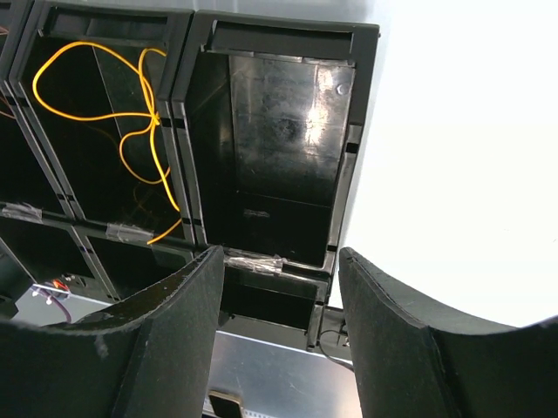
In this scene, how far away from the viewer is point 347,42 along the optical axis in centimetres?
20.9

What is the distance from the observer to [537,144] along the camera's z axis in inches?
10.21

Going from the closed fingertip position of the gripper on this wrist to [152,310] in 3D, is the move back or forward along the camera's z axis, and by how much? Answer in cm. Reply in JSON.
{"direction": "back", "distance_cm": 7.0}

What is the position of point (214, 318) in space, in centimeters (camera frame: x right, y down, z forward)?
(-2.6, 4.1, 12.9)

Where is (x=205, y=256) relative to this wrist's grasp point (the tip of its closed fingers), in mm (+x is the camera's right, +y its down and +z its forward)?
(-28, 0, -23)

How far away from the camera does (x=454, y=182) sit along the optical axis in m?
0.295

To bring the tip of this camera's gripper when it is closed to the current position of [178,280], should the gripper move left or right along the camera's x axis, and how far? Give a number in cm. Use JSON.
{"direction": "left", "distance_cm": 3.0}

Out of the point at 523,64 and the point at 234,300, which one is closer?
the point at 523,64

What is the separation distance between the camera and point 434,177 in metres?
0.296

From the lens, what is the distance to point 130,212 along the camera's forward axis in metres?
0.327

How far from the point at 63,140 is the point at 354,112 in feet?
0.771

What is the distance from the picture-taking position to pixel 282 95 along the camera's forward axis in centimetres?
27.6

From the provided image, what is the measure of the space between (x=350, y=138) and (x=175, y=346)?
0.156 m

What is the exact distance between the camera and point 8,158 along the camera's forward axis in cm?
35.7

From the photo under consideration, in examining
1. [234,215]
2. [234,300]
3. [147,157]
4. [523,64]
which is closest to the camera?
[523,64]

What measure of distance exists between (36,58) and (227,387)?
26.54 inches

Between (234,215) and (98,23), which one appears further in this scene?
(234,215)

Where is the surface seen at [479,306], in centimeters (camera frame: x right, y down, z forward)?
(22.7, 11.1, 39.0)

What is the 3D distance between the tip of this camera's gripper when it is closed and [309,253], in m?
0.146

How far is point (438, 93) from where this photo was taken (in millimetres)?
251

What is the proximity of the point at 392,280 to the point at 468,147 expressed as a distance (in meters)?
0.220

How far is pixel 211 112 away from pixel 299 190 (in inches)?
4.67

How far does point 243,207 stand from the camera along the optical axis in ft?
1.101

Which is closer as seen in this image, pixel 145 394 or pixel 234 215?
pixel 145 394

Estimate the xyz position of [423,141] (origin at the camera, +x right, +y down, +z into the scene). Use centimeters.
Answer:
(11.5, -5.7, 27.8)

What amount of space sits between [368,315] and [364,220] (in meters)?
0.254

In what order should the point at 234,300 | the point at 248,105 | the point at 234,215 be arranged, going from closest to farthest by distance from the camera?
the point at 248,105, the point at 234,215, the point at 234,300
